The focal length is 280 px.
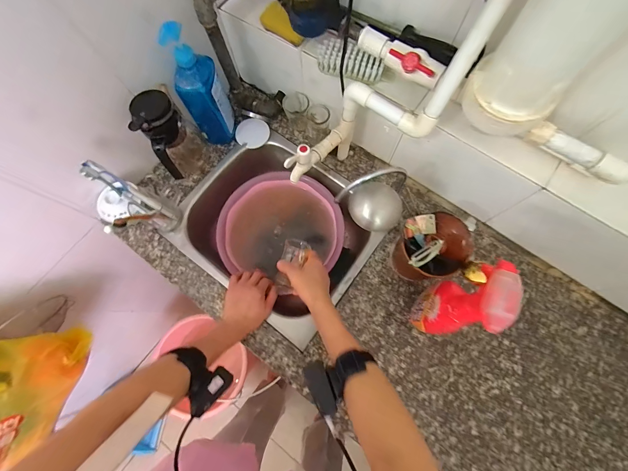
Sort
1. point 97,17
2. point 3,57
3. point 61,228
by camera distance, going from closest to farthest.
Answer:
point 3,57 < point 97,17 < point 61,228

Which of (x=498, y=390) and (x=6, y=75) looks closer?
(x=6, y=75)

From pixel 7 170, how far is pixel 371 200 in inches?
24.62

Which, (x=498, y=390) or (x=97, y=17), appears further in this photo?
(x=498, y=390)

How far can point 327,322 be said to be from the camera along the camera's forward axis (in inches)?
17.17

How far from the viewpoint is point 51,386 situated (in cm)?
55.1

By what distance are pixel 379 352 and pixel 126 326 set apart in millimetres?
880

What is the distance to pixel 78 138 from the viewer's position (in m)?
0.539

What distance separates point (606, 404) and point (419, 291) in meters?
0.403

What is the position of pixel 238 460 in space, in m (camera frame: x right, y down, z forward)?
(-0.130, 0.387, 0.488)

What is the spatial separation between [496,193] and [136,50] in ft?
2.432

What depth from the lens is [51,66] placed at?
0.442 metres

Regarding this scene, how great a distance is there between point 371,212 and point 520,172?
303 mm

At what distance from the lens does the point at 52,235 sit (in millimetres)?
600

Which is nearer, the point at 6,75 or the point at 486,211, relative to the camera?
the point at 6,75

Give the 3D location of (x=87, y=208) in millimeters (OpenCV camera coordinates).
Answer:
(-503, -60, 628)

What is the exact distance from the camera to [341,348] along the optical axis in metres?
0.407

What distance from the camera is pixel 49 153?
1.716ft

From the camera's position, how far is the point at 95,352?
896 millimetres

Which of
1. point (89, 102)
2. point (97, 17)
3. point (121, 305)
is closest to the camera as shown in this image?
point (97, 17)

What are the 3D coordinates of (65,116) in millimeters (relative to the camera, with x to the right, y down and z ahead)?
(-440, -211, 502)

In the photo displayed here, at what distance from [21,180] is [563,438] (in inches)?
43.67

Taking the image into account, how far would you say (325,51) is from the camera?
51.3cm
